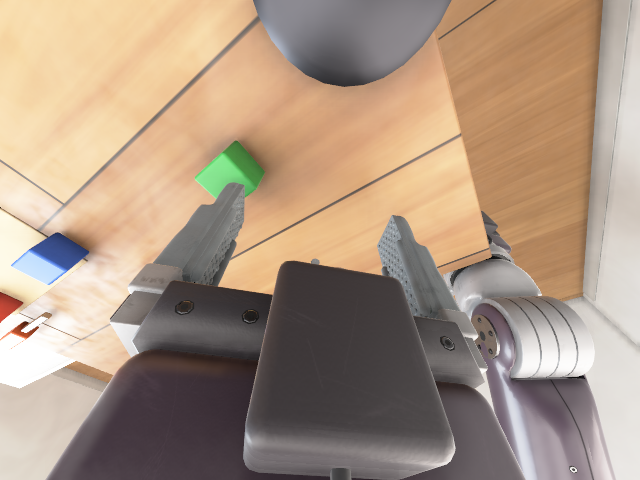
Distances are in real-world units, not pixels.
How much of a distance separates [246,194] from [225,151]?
0.03 meters

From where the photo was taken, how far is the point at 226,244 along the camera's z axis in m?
0.12

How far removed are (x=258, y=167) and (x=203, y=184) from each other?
0.04 m

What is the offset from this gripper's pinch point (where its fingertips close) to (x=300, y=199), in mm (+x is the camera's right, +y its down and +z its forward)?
(-14, -19, 37)

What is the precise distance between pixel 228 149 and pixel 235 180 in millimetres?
19

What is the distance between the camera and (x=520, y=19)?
70.7 cm

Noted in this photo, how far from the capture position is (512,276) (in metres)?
0.23

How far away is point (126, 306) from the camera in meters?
0.07

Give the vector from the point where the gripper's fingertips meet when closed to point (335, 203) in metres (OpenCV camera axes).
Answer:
(0.015, -0.016, 0.039)

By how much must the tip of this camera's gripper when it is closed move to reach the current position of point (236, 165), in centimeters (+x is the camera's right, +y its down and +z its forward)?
(-5.1, -3.2, -0.9)

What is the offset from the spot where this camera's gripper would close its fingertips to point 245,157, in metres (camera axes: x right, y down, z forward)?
(-0.050, -0.043, 0.006)

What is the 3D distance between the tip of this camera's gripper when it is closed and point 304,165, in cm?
4.7

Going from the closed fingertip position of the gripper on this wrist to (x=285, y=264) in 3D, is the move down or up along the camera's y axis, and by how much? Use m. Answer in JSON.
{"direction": "down", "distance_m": 0.021}

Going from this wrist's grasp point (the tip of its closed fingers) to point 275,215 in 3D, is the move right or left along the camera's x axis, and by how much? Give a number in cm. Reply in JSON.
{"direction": "left", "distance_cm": 3.7}

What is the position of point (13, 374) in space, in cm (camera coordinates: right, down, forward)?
(-63.6, 27.9, 48.7)

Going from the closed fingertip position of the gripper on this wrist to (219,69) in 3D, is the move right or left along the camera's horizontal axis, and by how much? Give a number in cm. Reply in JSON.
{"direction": "left", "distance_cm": 5.9}

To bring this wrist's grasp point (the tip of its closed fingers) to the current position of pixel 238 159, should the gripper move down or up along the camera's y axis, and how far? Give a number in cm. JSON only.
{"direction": "up", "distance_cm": 3.8}

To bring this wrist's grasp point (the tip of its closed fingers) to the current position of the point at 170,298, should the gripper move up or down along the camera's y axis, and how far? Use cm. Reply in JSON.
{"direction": "down", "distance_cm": 3.1}

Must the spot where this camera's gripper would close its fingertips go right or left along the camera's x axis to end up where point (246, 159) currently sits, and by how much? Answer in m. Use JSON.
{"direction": "left", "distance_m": 0.049}

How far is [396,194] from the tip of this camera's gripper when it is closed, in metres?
0.08
